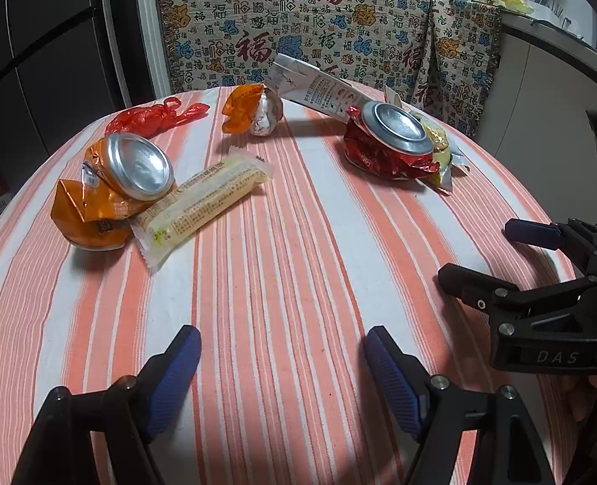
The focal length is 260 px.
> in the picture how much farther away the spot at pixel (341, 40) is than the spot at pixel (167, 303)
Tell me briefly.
Around 589 millimetres deeper.
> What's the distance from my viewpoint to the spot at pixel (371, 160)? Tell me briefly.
Depth: 205 millimetres.
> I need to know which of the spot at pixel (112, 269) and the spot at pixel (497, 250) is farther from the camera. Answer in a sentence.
The spot at pixel (497, 250) is deeper.
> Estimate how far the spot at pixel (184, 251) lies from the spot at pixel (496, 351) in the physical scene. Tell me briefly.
About 172 millimetres, straight-line.
